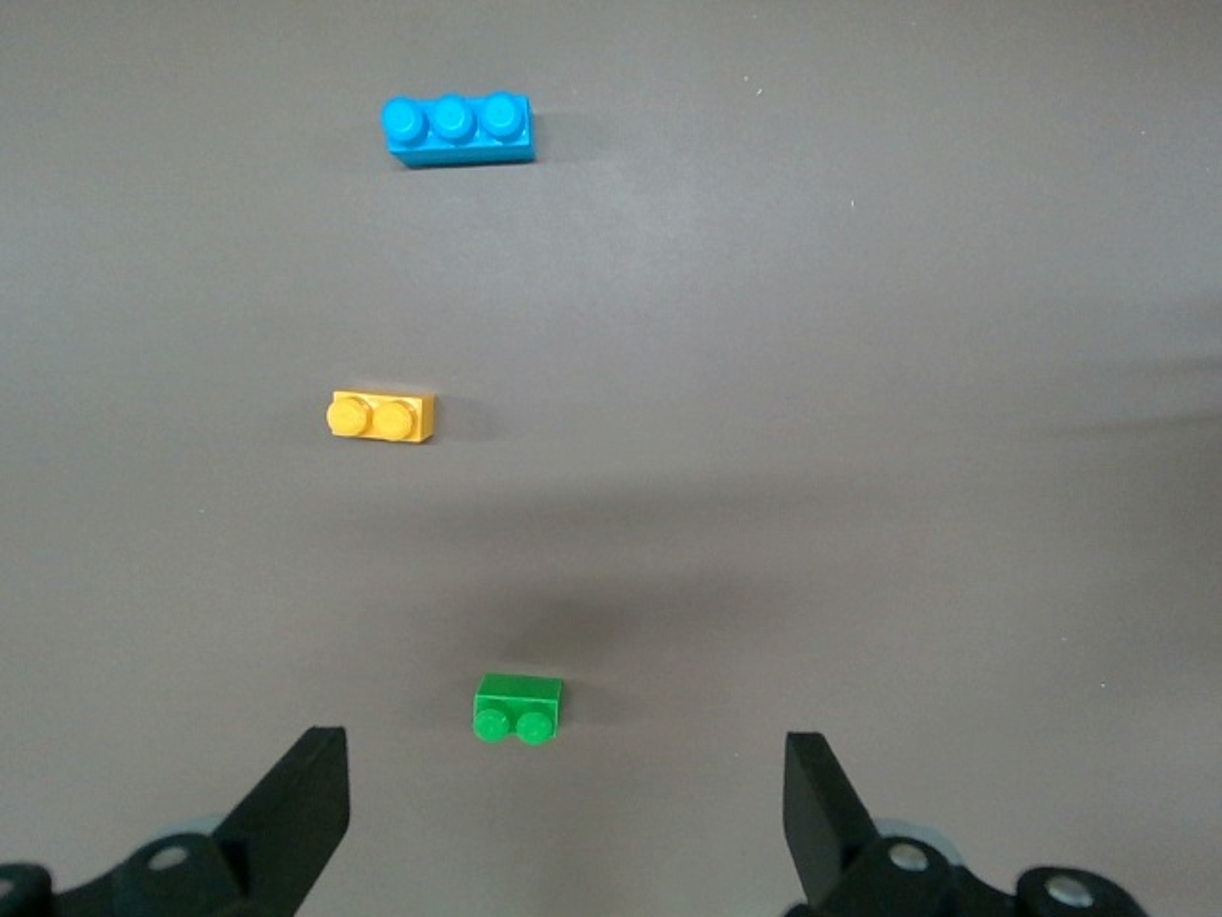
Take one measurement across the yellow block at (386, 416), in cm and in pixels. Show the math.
True size ~ 7.0 cm
Edge pixels: (327, 415), (432, 418)
Apparent size = sqrt((432 - 327)**2 + (418 - 415)**2) = 105 px
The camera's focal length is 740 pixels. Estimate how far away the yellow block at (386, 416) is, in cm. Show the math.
Distance from the camera = focal length * true size / apparent size = 740 * 7.0 / 105 = 49.3 cm
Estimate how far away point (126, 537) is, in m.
0.565
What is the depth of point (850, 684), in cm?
58.9
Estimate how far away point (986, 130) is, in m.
0.520
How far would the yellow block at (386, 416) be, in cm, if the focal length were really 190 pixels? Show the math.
Distance from the camera = focal length * true size / apparent size = 190 * 7.0 / 105 = 12.7 cm
